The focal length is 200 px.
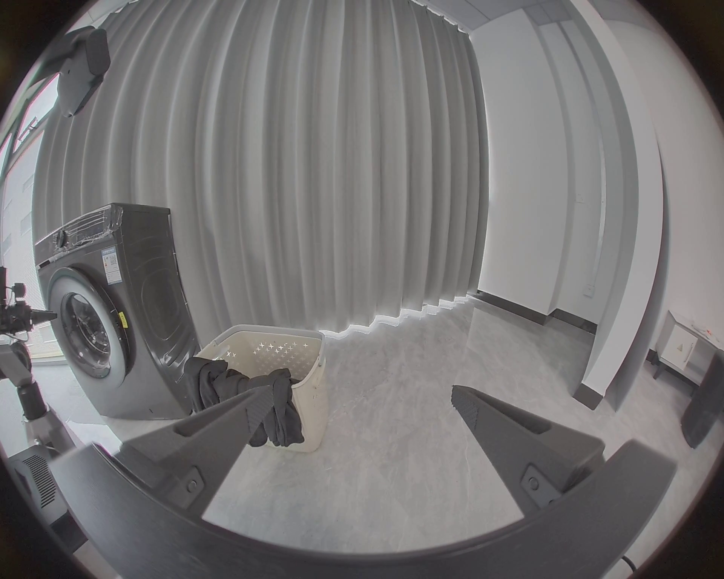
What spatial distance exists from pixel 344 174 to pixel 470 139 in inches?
46.81

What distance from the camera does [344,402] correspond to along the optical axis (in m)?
0.739

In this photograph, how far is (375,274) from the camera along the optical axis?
3.949 feet

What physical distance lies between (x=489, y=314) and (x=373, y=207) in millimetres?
1273

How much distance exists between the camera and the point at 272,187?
2.749 ft

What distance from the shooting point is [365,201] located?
104.0cm

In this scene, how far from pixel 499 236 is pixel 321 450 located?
6.340ft

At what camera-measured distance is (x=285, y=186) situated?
2.880 ft

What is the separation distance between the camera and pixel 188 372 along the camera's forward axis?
0.389 m

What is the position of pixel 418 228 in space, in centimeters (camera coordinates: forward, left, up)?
(128.0, -38.5, 41.7)

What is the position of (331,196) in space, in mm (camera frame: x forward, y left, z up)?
(966, 161, 487)

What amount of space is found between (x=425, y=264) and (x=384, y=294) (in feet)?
1.209

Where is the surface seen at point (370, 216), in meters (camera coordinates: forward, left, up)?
(1.063, -0.044, 0.413)

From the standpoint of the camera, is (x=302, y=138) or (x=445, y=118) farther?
(x=445, y=118)

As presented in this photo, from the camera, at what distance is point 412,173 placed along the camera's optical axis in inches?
44.80

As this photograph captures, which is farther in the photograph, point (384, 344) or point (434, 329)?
point (434, 329)

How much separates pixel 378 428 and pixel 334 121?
1.410m

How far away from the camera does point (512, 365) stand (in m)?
0.866

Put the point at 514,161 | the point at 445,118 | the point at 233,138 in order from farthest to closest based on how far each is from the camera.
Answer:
the point at 514,161
the point at 445,118
the point at 233,138

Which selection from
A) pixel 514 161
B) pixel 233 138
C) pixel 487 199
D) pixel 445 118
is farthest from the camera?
pixel 487 199

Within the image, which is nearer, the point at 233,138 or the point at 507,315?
the point at 233,138

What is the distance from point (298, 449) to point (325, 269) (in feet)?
2.835

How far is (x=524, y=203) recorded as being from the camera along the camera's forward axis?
1.211 meters
